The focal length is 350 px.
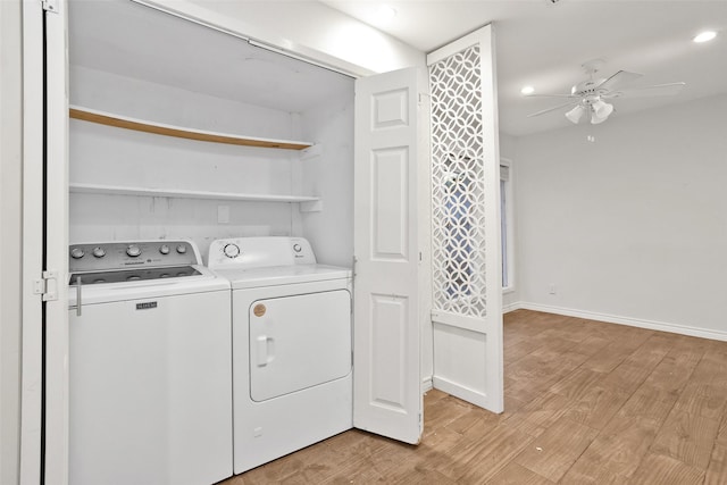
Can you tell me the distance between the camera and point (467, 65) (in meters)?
2.47

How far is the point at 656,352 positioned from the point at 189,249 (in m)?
4.26

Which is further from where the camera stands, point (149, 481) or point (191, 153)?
point (191, 153)

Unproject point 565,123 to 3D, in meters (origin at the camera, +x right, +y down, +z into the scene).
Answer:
(2.69, -1.59, 4.60)

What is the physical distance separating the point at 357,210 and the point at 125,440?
5.04 feet

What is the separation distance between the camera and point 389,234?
2000 mm

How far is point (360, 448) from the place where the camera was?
6.29 ft

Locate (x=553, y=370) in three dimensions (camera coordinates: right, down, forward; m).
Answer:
(1.64, 1.11, 2.97)

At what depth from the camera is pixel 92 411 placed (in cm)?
137

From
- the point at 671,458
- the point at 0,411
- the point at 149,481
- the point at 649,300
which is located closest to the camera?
the point at 0,411

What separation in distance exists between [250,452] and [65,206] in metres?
1.39

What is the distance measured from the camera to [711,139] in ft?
12.3

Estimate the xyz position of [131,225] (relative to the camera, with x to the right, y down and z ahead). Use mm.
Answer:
(-1448, -106, 2150)

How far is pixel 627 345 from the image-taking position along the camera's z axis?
3.57 m

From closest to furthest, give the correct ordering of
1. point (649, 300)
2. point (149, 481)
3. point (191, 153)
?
point (149, 481), point (191, 153), point (649, 300)

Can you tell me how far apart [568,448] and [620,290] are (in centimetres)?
332

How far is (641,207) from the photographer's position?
420 centimetres

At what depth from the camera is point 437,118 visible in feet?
8.73

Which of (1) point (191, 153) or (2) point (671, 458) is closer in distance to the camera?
(2) point (671, 458)

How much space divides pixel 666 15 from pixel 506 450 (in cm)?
291

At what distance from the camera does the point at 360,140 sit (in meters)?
2.07

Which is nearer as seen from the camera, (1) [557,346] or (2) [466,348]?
(2) [466,348]

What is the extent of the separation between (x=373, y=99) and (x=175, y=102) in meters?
1.35
